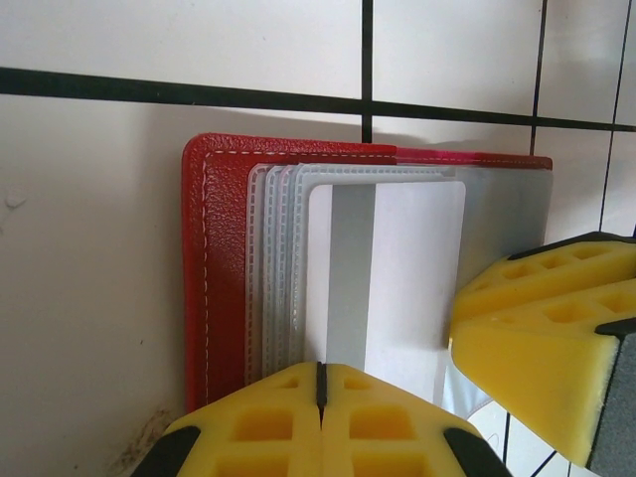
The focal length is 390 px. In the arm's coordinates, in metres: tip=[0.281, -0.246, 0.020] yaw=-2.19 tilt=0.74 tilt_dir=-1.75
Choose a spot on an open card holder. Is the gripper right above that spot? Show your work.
Open card holder: pixel (221, 268)
Going straight down, the gripper lands at: (290, 364)
Offset right in the picture: about -0.021 m
Offset up in the picture: about 0.030 m
Picture right, in the arm's axes = (cos(yaw), sin(yaw)) = (cos(-2.19), sin(-2.19)) = (-0.580, -0.814)
Picture up, in the arm's axes = (-sin(yaw), cos(yaw)) = (0.814, -0.580)
Move = offset right * picture right + offset up * picture up = -0.021 * (-0.580, -0.814) + 0.030 * (0.814, -0.580) = (0.037, 0.000) m
Target = tip + move = (0.281, -0.246) + (0.037, 0.000) = (0.318, -0.246) m
Distance to move = sqrt(0.037^2 + 0.000^2) = 0.037 m
Lined up (within 0.02 m)? 0.037 >= 0.02, so no
